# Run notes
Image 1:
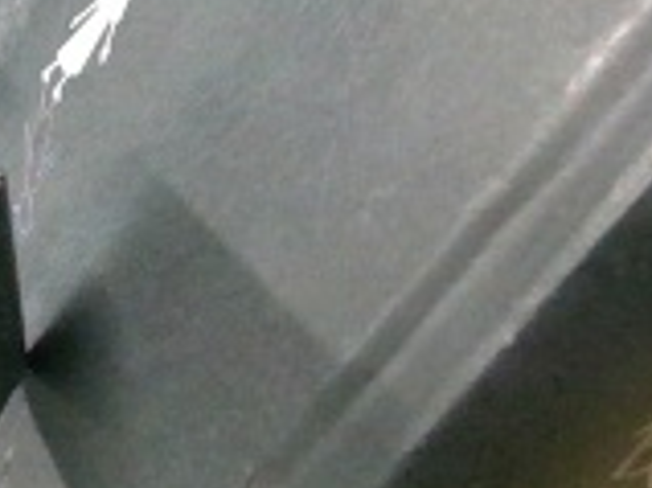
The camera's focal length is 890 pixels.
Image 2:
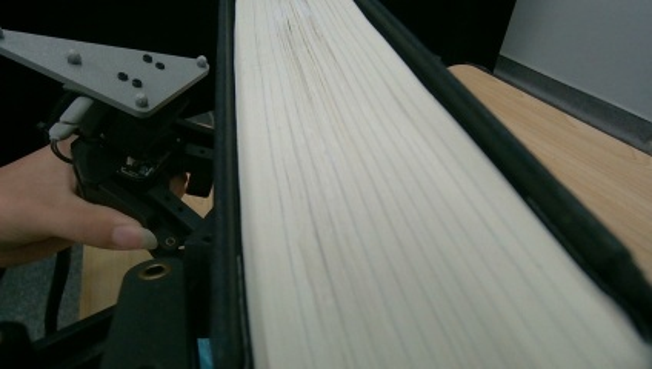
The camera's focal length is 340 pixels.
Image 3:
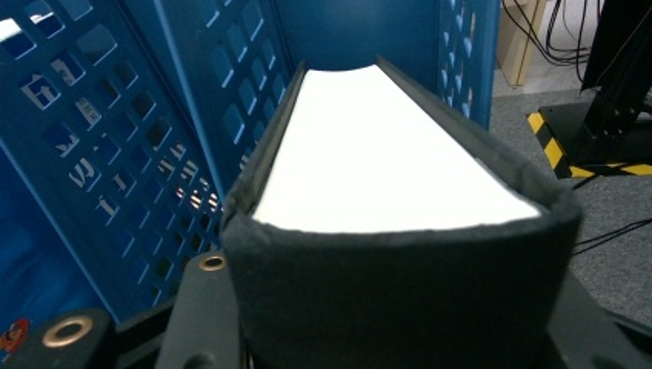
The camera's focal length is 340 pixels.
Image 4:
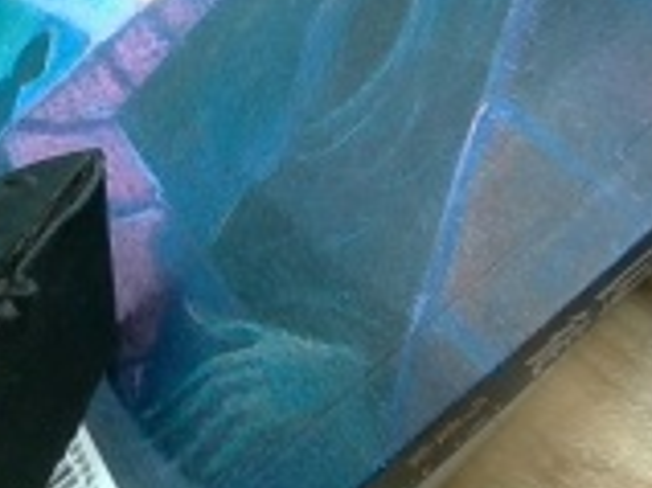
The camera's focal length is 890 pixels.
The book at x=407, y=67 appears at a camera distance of 10 centimetres.
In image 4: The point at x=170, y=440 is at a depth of 9 centimetres.
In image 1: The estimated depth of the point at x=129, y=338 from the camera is 8 centimetres.
